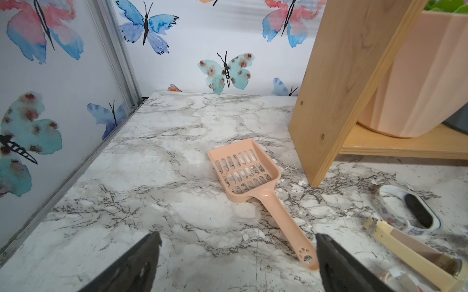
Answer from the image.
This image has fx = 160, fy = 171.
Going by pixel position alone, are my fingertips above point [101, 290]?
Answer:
yes
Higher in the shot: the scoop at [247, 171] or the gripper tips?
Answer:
the scoop at [247, 171]
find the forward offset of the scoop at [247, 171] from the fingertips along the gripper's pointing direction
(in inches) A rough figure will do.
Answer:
6in
